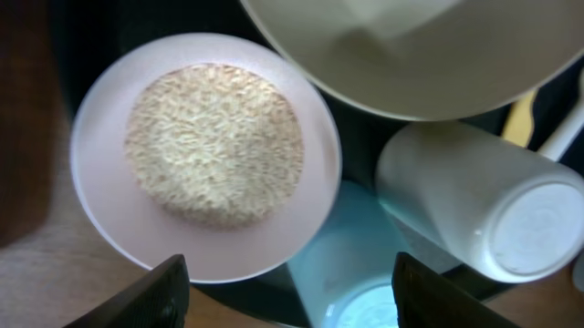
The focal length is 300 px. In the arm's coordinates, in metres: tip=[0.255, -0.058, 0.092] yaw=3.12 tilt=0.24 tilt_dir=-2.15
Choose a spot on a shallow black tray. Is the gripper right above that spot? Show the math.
Shallow black tray: at (100, 28)
Going straight down, the gripper lands at: (273, 184)
Gap right in the image ≈ -0.088 m
Gap up in the image ≈ 0.085 m
Image right, in the arm's axes = (cos(yaw), sin(yaw)) = (cos(3.12), sin(3.12)) = (-1.000, 0.022)
Image up, in the arm's axes = (-sin(yaw), cos(yaw)) = (-0.022, -1.000)
Move = gap right * image right + gap up * image up = -0.088 * (-1.000, 0.022) + 0.085 * (-0.022, -1.000) = (0.086, -0.087) m
Goal = tip + move = (0.255, -0.058) + (0.086, -0.087) = (0.341, -0.145) m
Length of the move = sqrt(0.086^2 + (-0.087)^2) = 0.122 m
Lined up (within 0.02 m)? 0.122 >= 0.02, so no
